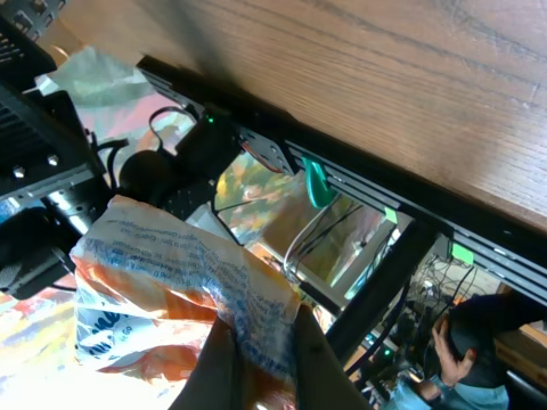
Q1. which of the surface at (168, 74) and the crinkled packet at (179, 268) does the camera see from farther away
A1. surface at (168, 74)

Q2. Which sits in front relative to the camera, the surface at (259, 158) or the surface at (339, 123)?
A2. surface at (339, 123)

Q3. From where this photo was taken, how far away is the surface at (193, 267) in cm? Digits only.
A3. 8.7

Q4. I'd like the distance from the camera to the surface at (521, 236). [cm] Digits only.
A4. 24.9

Q5. In terms of distance from the camera, does the surface at (148, 158) exceed the surface at (247, 281)? Write 1 for yes and 0 for no.
A5. 1

